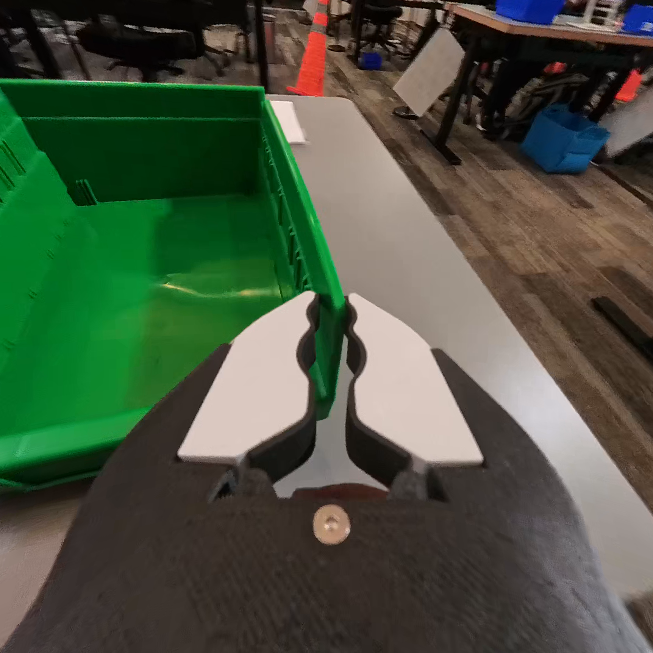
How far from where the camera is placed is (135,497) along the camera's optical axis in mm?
60

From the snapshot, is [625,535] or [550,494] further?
[625,535]

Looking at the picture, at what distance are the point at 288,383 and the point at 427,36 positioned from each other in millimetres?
5132

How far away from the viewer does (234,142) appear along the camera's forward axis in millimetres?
298

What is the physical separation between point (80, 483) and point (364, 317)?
17.7 centimetres

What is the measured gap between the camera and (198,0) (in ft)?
4.151

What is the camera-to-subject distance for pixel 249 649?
4.1 cm

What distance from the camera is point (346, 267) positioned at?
287 millimetres

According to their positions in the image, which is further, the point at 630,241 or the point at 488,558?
the point at 630,241

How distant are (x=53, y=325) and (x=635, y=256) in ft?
7.365

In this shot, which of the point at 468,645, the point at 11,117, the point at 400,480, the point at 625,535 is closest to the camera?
the point at 468,645

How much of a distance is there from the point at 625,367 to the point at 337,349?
1.472m

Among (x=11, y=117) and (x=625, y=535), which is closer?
(x=625, y=535)

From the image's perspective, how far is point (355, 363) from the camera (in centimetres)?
10.5

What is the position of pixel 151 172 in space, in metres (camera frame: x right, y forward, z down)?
(-0.172, 0.300, -0.154)

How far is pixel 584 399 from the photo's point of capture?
101.8 centimetres

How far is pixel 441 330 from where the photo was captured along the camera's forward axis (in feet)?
0.816

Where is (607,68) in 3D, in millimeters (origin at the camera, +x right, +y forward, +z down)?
(1903, 1935, -1746)

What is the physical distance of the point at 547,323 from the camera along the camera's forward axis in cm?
120.9

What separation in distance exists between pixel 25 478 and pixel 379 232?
1.027 ft

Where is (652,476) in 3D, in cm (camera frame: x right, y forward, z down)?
(94.8, 88.1, 43.1)

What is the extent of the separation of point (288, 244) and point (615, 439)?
4.095 ft

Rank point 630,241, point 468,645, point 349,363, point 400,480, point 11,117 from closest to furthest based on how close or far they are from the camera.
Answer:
point 468,645 < point 400,480 < point 349,363 < point 11,117 < point 630,241
